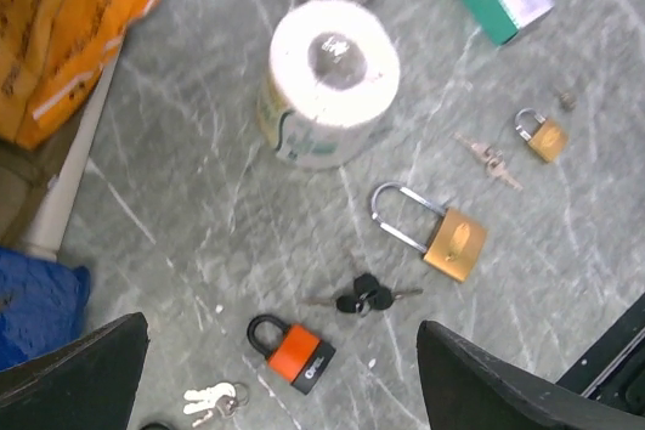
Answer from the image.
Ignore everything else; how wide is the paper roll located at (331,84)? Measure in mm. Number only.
93
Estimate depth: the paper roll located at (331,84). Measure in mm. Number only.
343
